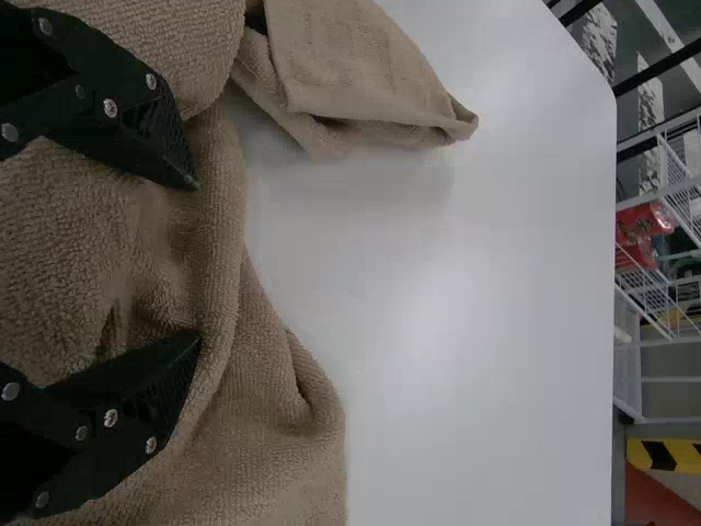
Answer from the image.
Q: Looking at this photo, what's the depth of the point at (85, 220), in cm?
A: 16.8 cm
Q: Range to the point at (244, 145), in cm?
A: 24.8 cm
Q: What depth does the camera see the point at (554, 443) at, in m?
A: 0.330 m
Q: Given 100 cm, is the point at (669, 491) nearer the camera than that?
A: No
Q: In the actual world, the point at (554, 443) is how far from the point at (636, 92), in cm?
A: 382.8 cm
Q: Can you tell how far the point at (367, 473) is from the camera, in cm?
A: 23.4 cm
